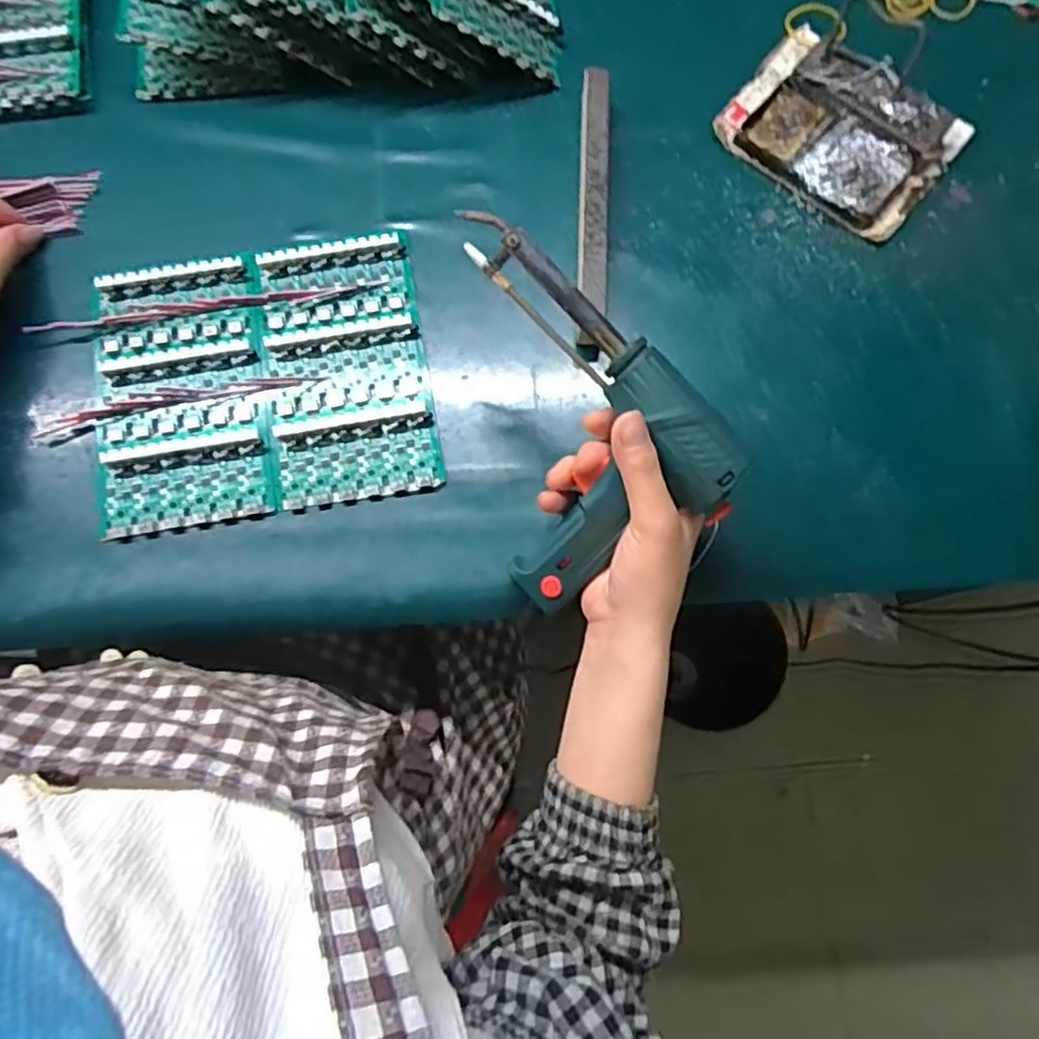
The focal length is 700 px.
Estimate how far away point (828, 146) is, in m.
0.476
